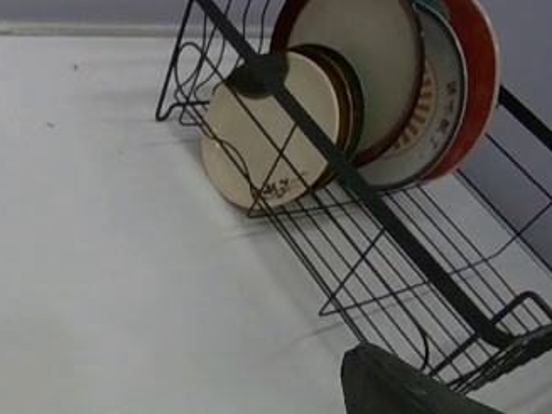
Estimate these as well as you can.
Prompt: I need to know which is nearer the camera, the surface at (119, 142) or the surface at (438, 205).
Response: the surface at (119, 142)

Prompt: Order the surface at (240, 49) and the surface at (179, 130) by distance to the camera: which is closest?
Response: the surface at (240, 49)

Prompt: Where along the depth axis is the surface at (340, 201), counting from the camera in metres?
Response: 0.746 meters

